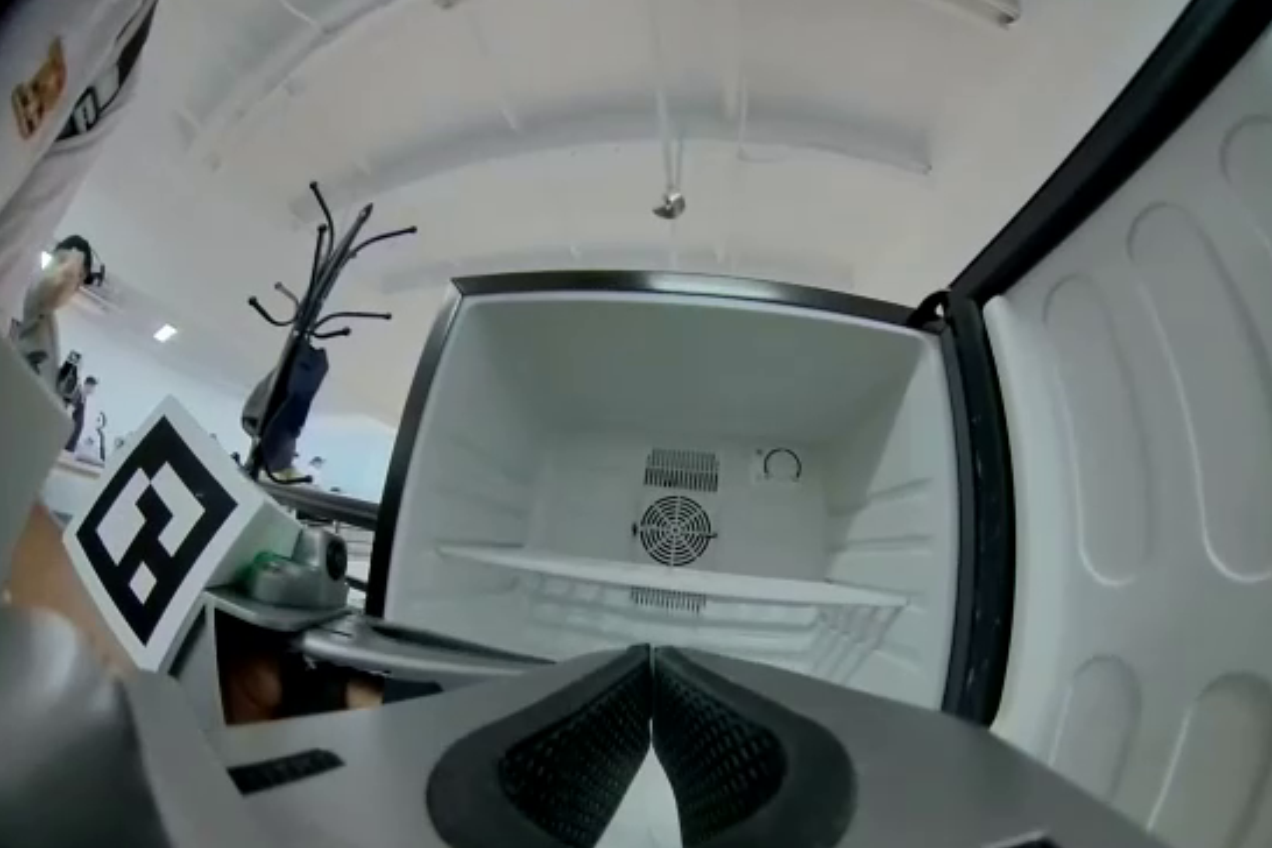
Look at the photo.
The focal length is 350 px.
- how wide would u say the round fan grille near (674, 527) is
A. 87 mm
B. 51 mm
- A
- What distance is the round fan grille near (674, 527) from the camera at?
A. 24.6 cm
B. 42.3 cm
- B
